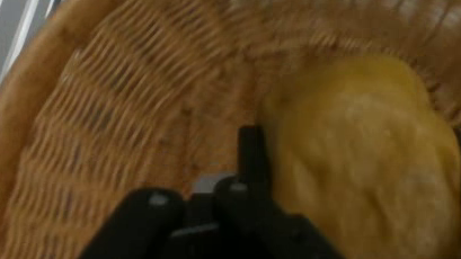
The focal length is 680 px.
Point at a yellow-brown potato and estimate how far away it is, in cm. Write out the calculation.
Position in the image: (365, 159)
Endpoints: (272, 167), (460, 157)
Apparent size = √((460 - 272)² + (167 - 157)²) = 188 px
Actual size ≈ 4.2 cm
Distance from the camera = focal length · actual size / apparent size = 680 · 4.2 / 188 = 15.2 cm
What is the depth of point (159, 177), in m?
0.326
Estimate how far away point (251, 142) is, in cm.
16.7
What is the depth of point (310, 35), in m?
0.338
